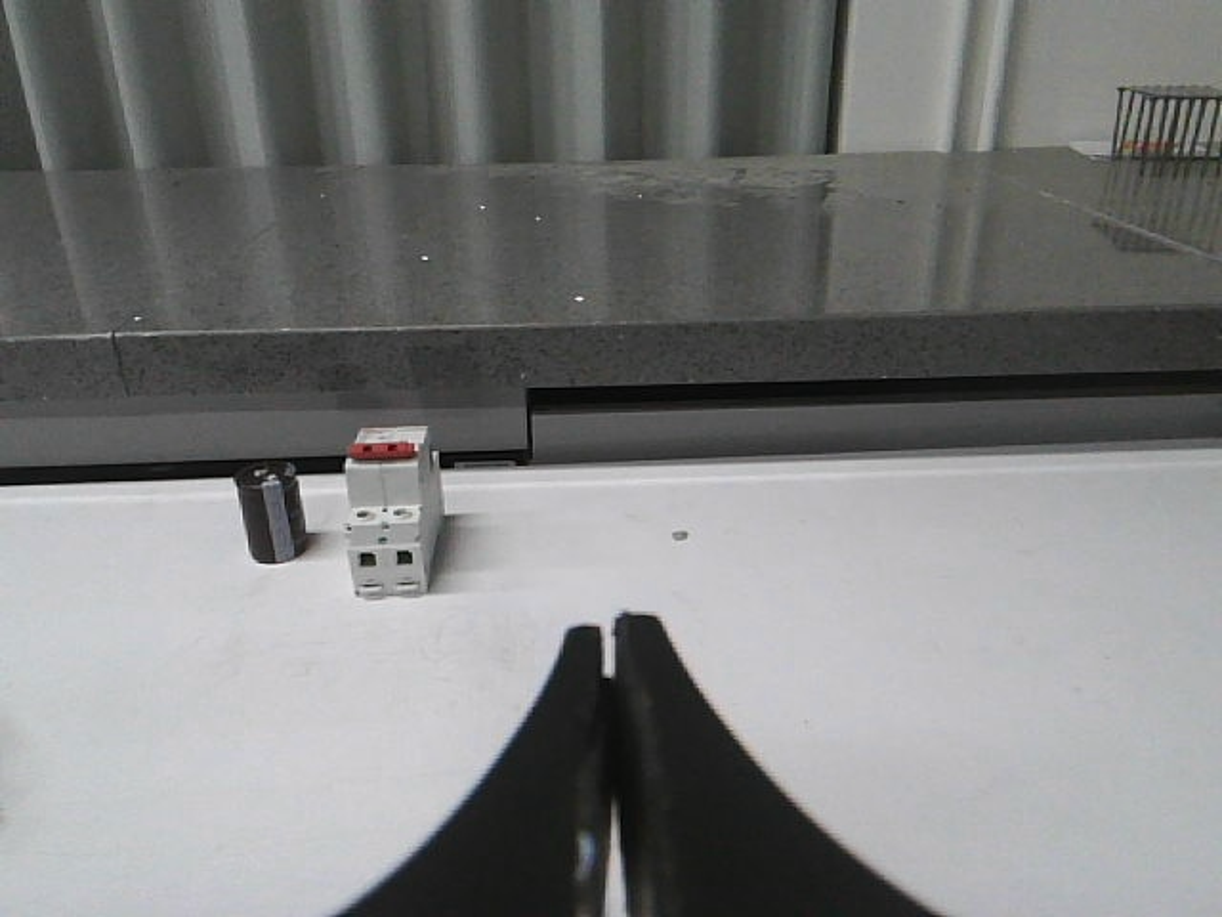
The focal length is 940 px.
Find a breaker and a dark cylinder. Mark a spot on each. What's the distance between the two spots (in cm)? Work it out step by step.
Breaker: at (396, 507), depth: about 45.1 cm
Dark cylinder: at (270, 491), depth: about 46.7 cm
Offset in the image plane: about 6.6 cm
Depth offset = 46.7 - 45.1 = 1.6 cm
Total distance = sqrt(offset in the image plane^2 + depth offset^2) = sqrt(6.6^2 + 1.6^2) = 6.8 cm
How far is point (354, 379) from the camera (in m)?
0.544
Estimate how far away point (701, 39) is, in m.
1.006
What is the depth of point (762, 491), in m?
0.545
